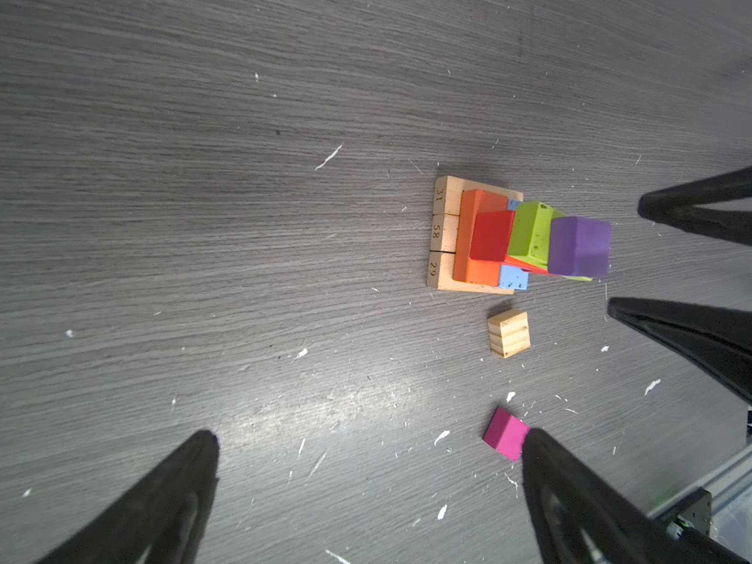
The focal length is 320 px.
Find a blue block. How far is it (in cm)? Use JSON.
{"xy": [513, 280], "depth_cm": 23.1}
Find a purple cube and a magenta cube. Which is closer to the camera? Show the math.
Purple cube: at (578, 236), depth ≈ 16.6 cm
Magenta cube: at (506, 431), depth ≈ 25.9 cm
Comparison: 16.6 < 25.9
Closer to the camera: purple cube
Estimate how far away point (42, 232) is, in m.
0.15
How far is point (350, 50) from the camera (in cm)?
20.0
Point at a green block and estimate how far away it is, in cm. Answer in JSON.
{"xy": [528, 243], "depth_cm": 17.4}
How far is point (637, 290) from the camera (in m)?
0.35
